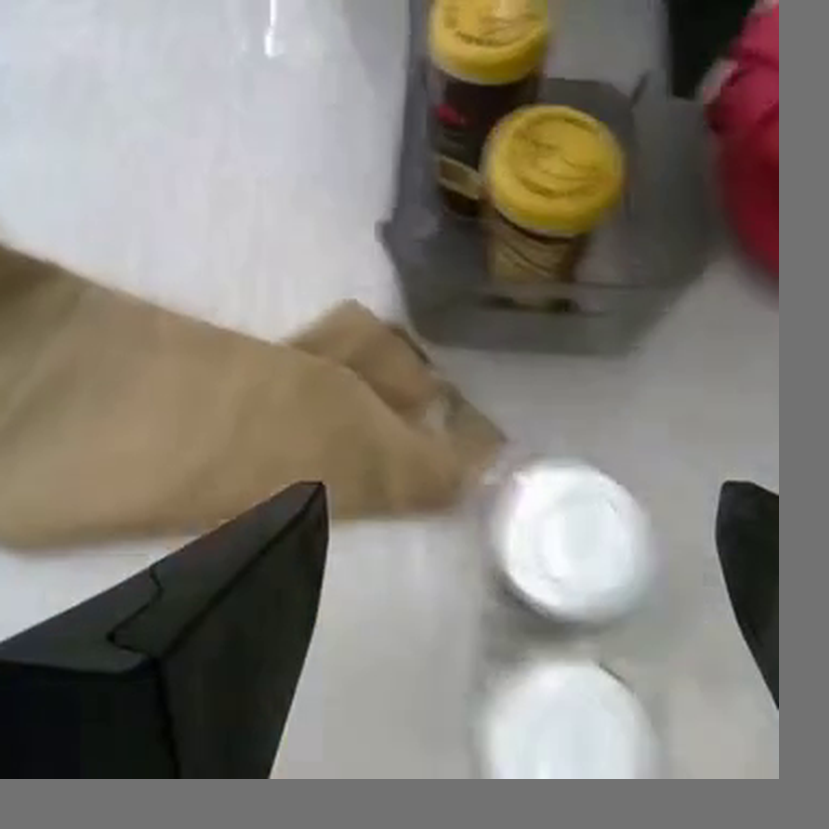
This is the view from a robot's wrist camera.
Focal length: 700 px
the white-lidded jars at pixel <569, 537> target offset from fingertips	right: 21 millimetres / down: 57 millimetres / forward: 88 millimetres
